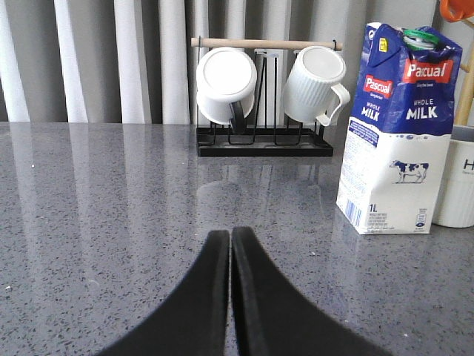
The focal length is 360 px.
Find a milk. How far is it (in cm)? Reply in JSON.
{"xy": [397, 140], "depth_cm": 33.1}
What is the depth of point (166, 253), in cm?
32.7
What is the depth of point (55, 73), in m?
0.742
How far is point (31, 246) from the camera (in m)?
0.331
